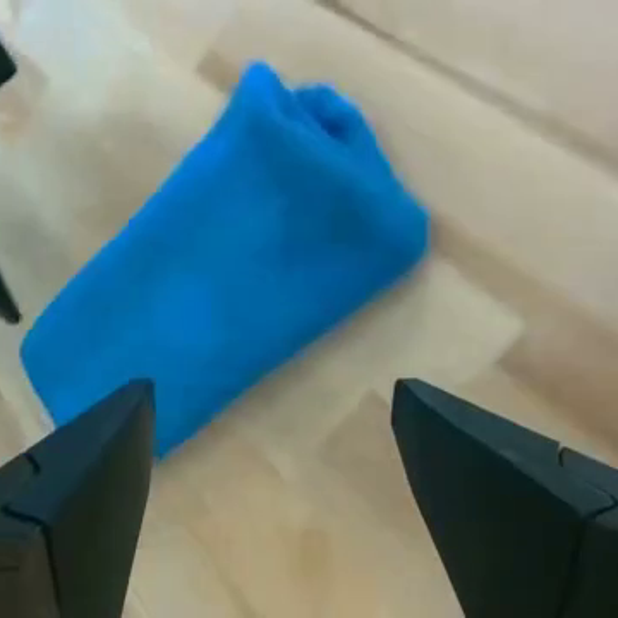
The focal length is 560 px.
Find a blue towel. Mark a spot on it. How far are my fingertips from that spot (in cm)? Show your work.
Where the fingertips would meet: at (291, 405), depth ≈ 10.9 cm
Blue towel: at (275, 234), depth ≈ 16.8 cm
Forward = object depth − fingertip depth = 16.8 − 10.9 = 5.9 cm
Right of the fingertips ≈ 0.1 cm
Down from the fingertips ≈ -4.1 cm
Total distance = √(forward² + right² + down²) = √(5.9² + 0.1² + (-4.1)²) = 7.2 cm
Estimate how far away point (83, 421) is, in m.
0.083
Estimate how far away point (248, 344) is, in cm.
18.0
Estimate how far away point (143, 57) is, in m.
0.238
